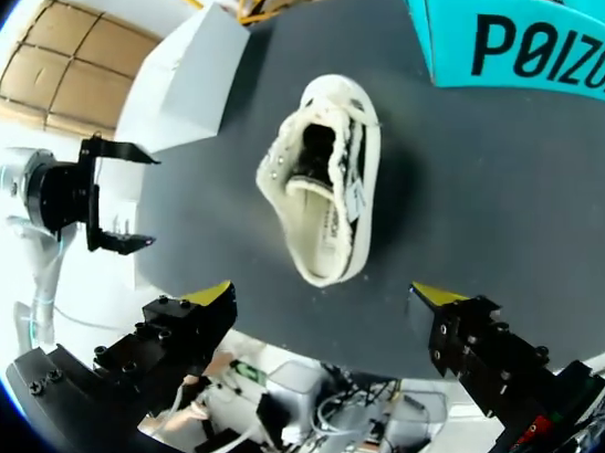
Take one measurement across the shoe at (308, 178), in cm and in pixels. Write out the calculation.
True size ≈ 12.9 cm
Edge pixels: (257, 173), (374, 186)
Size in the image = sqrt((374 - 257)^2 + (186 - 173)^2) = 118 px
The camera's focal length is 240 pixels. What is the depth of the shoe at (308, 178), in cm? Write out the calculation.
Depth = focal length * true size / size in the image = 240 * 12.9 / 118 = 26.2 cm
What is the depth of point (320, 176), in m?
0.242
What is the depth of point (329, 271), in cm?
25.2
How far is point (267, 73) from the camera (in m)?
0.389
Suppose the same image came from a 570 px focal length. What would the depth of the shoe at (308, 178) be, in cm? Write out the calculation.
Depth = focal length * true size / size in the image = 570 * 12.9 / 118 = 62.3 cm
